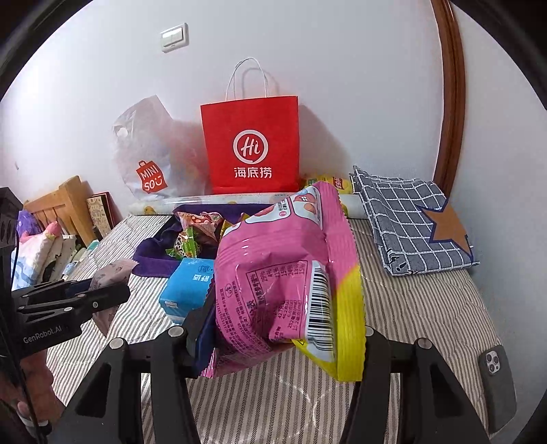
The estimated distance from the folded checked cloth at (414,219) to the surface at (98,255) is 757 mm.
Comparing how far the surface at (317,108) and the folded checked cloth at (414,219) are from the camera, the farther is the surface at (317,108).
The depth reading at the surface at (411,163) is 506 mm.
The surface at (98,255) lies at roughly 395 mm from the camera.
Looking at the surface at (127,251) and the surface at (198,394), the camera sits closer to the surface at (198,394).
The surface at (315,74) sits 410 mm from the camera.
